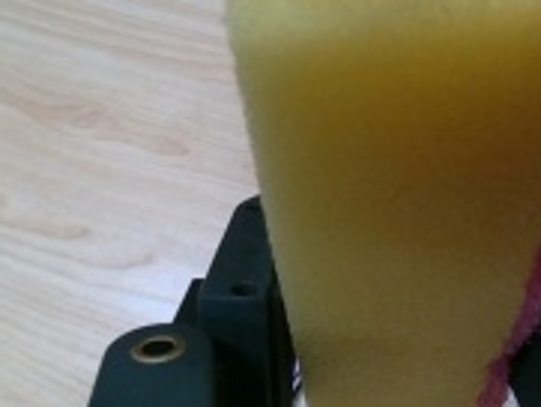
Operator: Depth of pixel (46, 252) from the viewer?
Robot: 276mm
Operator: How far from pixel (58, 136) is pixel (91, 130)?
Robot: 15mm
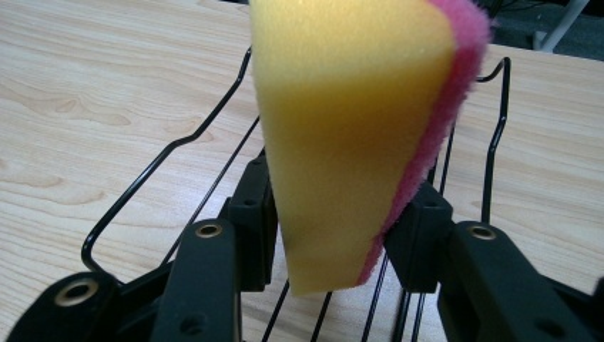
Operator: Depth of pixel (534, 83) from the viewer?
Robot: 245mm
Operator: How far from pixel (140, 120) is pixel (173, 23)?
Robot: 130mm
